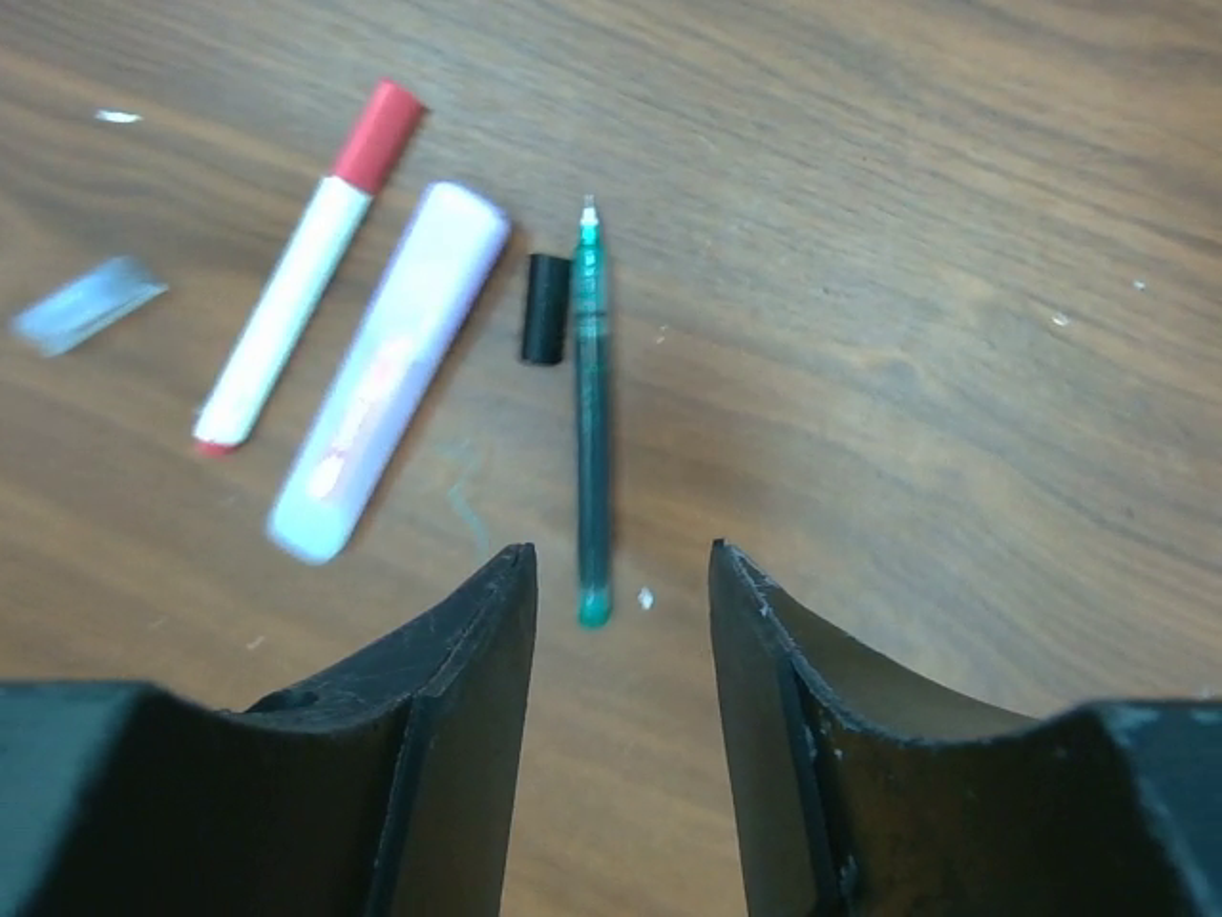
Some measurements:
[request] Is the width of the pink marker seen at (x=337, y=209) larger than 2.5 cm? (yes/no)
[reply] No.
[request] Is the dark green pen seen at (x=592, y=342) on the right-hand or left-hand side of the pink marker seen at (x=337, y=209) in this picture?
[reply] right
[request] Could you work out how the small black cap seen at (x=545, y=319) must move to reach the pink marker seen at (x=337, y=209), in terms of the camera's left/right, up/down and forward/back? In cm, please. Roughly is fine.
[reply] left by 6, up by 3, forward by 0
